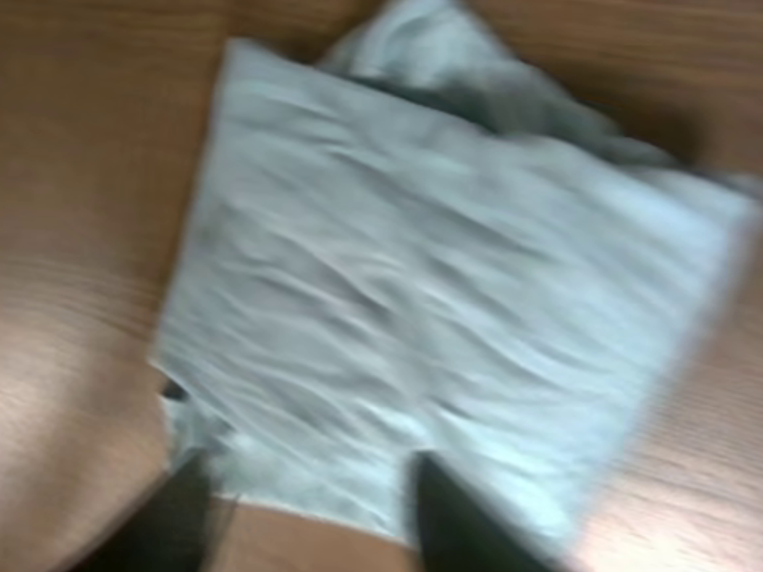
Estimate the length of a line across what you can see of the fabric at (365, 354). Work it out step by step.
Real span ~ 24.8 cm
Opposite edges: (272, 507), (537, 72)
Span in pixels = sqrt((537 - 272)**2 + (507 - 72)**2) = 509 px
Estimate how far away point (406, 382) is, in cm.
21.5
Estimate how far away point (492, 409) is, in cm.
20.6
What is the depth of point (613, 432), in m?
0.21
